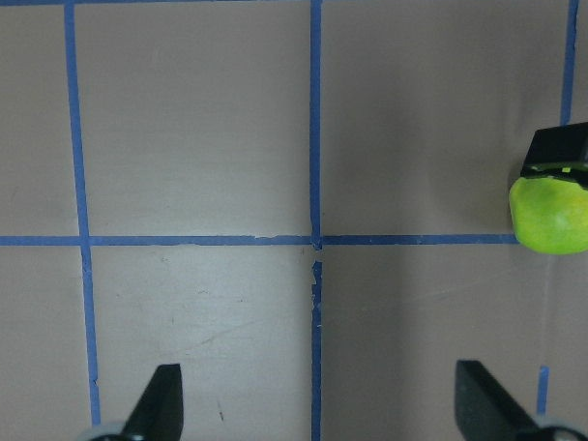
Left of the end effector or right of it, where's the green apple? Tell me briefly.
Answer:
For the green apple, it's right.
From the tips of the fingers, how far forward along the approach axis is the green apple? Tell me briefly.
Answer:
Approximately 0.24 m.
